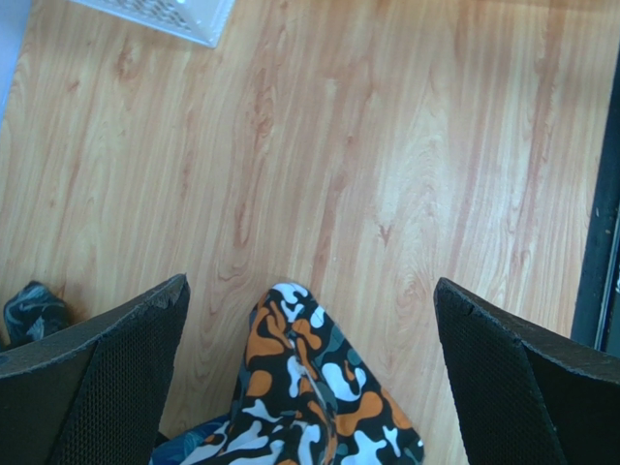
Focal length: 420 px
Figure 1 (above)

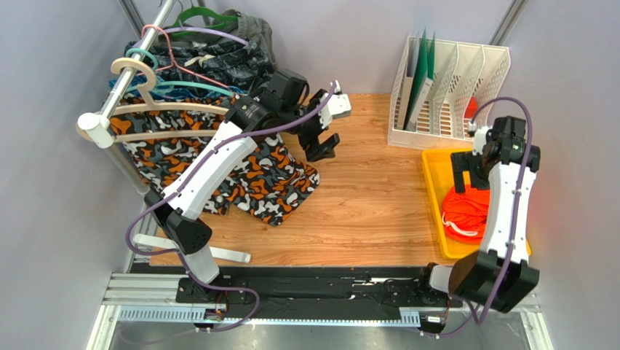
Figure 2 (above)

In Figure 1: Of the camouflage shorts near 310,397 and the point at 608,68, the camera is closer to the camouflage shorts near 310,397.
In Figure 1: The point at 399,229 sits 0.45 meters from the camera.
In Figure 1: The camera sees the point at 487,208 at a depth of 0.44 meters.
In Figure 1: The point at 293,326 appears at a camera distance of 0.42 meters.
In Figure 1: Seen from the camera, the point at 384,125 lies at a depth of 0.46 meters.
